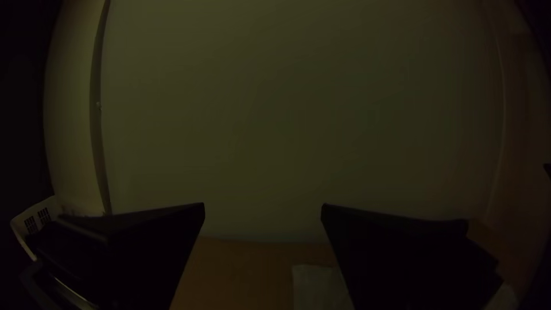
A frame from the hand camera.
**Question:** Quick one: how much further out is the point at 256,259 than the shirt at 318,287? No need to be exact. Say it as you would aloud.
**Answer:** One hundred fourteen millimetres.

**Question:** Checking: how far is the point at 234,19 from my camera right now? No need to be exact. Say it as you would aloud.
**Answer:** Four hundred thirty-six millimetres.

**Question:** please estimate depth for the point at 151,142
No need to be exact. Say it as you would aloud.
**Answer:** Five hundred twenty-two millimetres.

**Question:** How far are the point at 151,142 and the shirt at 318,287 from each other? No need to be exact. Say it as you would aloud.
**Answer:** Five hundred eighty-two millimetres.

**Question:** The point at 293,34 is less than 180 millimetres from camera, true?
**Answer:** No.

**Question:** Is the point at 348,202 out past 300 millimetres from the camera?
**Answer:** Yes.

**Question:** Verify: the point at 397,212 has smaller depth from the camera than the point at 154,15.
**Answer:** No.

